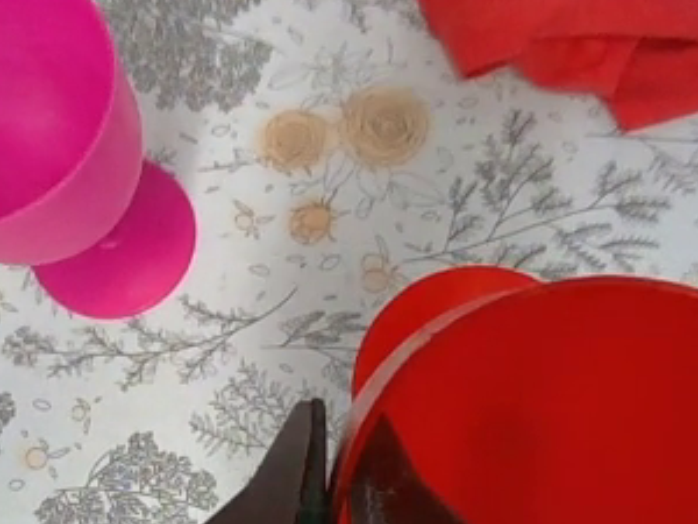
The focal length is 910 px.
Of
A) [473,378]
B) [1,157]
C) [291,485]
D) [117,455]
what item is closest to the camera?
[291,485]

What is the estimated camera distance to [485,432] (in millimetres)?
163

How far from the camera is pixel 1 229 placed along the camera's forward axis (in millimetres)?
239

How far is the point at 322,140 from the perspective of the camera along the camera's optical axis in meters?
0.42

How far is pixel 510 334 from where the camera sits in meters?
0.15

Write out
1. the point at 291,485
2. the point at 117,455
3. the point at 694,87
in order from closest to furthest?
the point at 291,485 < the point at 117,455 < the point at 694,87

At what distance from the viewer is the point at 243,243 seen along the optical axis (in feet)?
1.33

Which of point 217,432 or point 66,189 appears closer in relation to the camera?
point 66,189

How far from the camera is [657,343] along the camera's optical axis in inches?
5.96

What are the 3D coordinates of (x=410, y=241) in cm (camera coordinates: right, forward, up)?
(2.7, 40.6, 0.9)

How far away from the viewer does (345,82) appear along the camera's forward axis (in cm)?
42.3

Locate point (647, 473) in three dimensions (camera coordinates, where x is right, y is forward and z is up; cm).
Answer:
(5.4, 16.2, -3.8)

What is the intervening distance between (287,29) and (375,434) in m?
0.33

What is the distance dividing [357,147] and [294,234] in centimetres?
4.9

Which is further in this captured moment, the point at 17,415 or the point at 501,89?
the point at 501,89

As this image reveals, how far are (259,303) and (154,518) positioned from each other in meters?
0.10

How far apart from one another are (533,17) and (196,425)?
225 mm

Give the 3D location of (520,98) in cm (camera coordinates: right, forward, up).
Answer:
(7.8, 42.1, 7.4)

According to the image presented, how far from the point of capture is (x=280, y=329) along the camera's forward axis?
1.301 feet

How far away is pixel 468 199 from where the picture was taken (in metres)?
0.41

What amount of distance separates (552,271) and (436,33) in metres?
0.12

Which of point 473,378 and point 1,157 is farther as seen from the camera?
point 1,157

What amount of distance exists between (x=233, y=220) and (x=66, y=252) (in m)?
0.13
